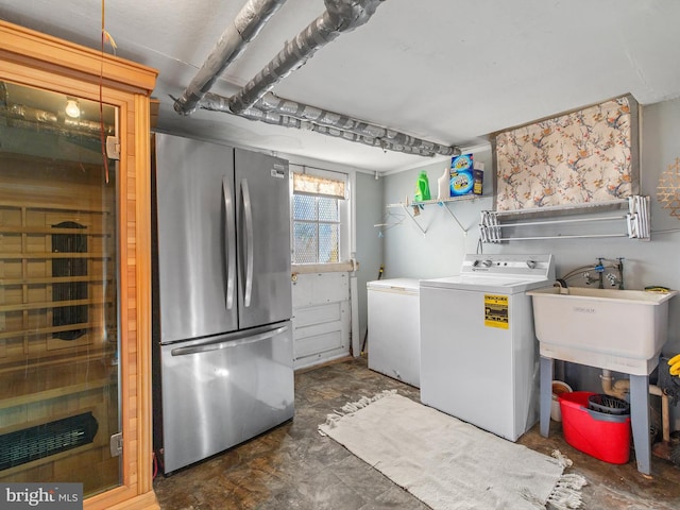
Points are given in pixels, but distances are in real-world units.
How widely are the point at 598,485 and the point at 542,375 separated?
636 millimetres

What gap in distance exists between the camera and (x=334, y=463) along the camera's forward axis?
6.70 feet

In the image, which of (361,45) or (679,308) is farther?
(679,308)

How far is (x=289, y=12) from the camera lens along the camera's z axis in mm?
1375

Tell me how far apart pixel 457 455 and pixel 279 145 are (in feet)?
9.21

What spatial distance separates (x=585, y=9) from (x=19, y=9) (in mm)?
2235

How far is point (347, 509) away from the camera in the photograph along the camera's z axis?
1.68m

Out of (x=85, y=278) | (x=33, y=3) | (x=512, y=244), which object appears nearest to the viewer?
(x=33, y=3)

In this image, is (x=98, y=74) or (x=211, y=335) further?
(x=211, y=335)

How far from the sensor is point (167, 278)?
1.90m

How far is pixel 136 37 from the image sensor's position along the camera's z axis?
4.96 feet

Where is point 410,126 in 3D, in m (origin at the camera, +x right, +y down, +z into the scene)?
(0.56, -1.02, 2.72)

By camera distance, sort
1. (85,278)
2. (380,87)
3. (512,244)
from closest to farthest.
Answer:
(85,278) → (380,87) → (512,244)

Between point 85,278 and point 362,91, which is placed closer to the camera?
point 85,278

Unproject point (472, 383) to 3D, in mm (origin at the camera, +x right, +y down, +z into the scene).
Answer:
(938, 908, 2420)

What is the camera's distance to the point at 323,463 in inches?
80.5

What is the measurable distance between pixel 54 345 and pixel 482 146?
3.42 metres

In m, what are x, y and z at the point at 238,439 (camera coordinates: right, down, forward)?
(-0.65, 1.18, 2.19)

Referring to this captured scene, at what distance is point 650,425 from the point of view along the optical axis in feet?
6.84

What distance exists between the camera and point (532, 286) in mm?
2381

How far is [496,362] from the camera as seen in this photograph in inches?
89.4

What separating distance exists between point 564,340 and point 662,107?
165cm

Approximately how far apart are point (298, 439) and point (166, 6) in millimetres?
2441
